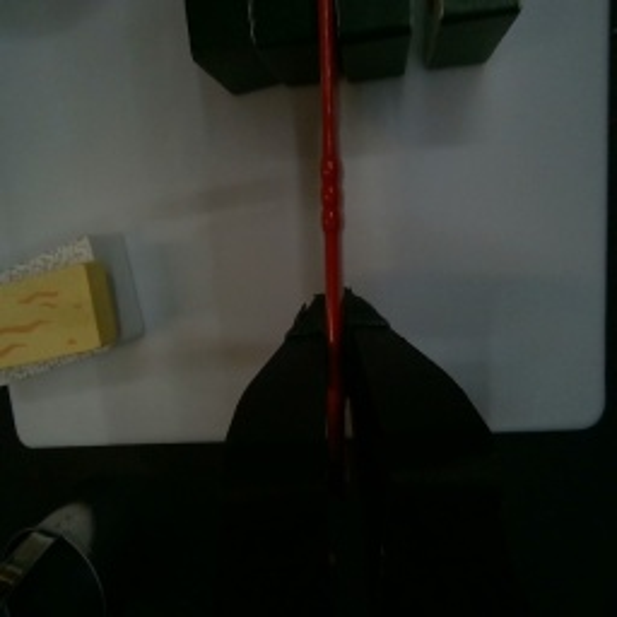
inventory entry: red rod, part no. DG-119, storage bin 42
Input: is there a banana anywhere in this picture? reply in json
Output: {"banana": false}
Input: How far is the yellow block seen at (56, 316) from where the picture was taken? Use millimeters.
Output: 131
Input: How do pixel (30, 420) and pixel (256, 116) compare, which is closer to the camera?
Output: pixel (256, 116)
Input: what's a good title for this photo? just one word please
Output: gripping
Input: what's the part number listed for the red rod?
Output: the part number listed for the red rod is DG-119.
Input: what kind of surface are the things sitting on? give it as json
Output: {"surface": "flat white board or tabletop with rounded corners"}
